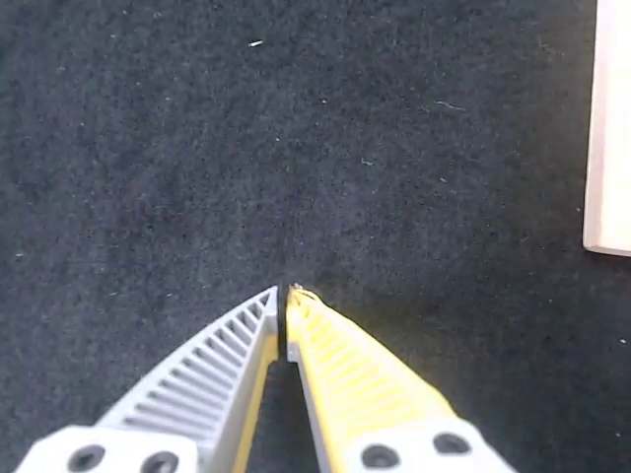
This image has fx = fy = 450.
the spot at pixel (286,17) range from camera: 15.0 centimetres
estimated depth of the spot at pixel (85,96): 14.8 centimetres
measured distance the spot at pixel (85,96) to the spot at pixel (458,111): 12.1 centimetres
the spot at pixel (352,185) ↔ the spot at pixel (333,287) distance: 3.2 centimetres
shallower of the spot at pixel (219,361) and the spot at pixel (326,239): the spot at pixel (219,361)
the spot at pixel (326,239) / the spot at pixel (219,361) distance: 5.5 centimetres
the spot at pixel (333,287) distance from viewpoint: 13.7 centimetres
